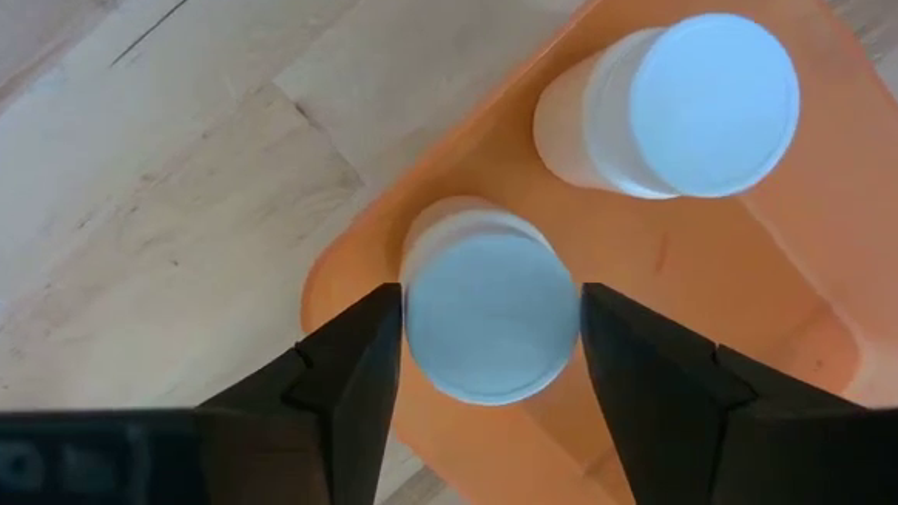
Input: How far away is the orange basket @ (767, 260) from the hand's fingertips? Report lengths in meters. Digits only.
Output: 0.125
